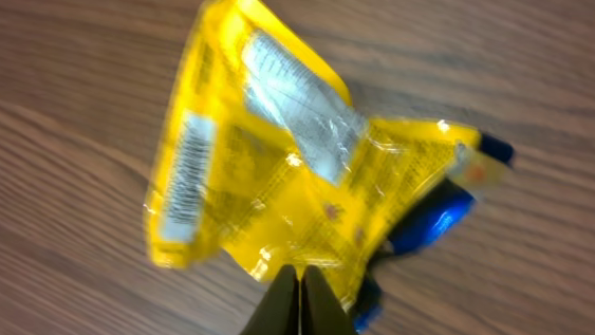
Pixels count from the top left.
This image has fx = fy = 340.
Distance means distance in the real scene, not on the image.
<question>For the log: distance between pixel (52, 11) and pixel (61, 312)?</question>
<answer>17.8 cm.</answer>
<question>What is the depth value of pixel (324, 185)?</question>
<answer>15.9 cm.</answer>
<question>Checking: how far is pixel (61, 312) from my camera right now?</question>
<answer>20.7 cm.</answer>
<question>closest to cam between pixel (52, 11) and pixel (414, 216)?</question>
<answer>Pixel (414, 216).</answer>
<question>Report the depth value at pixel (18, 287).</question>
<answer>20.9 cm.</answer>
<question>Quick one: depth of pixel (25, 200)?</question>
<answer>20.4 cm.</answer>
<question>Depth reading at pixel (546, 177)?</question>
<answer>17.2 cm.</answer>
